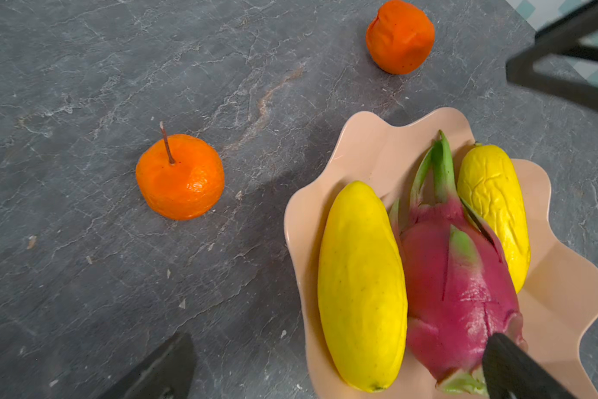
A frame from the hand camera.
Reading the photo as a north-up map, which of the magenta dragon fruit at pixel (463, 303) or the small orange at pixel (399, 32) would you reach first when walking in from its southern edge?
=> the magenta dragon fruit
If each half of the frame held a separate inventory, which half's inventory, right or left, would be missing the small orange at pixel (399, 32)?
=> left
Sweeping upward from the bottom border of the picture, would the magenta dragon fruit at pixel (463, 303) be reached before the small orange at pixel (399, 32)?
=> yes
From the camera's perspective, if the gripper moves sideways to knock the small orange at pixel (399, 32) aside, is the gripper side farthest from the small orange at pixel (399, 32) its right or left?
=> left
